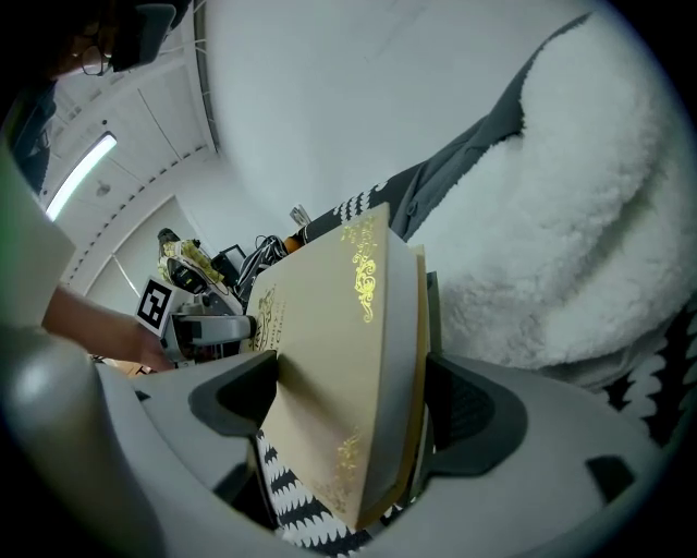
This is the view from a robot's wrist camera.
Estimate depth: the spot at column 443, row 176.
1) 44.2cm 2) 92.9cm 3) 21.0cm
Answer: 3) 21.0cm
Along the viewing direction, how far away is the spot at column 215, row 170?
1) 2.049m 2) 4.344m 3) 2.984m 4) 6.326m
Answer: 1) 2.049m
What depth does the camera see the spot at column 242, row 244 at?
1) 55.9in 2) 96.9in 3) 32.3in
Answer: 2) 96.9in
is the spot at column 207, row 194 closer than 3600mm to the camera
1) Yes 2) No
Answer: 1) Yes
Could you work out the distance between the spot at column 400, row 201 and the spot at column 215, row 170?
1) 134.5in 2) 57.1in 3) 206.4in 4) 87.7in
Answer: 1) 134.5in
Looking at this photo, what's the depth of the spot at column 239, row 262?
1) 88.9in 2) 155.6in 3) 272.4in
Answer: 1) 88.9in
